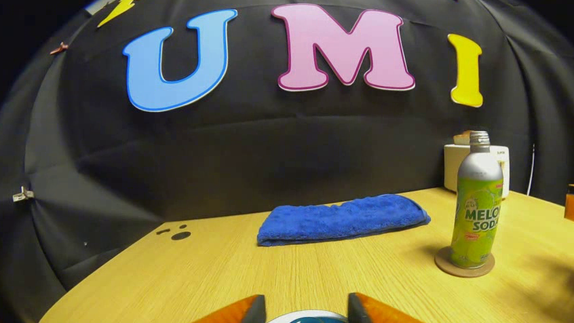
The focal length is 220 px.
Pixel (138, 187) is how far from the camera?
About 526 millimeters

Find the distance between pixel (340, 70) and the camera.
About 489 millimeters

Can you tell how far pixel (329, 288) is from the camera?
About 211 millimeters

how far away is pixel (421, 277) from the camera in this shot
About 186 millimeters

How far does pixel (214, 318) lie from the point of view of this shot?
About 89 millimeters

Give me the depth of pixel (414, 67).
About 487 millimeters

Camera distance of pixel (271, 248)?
About 361 millimeters

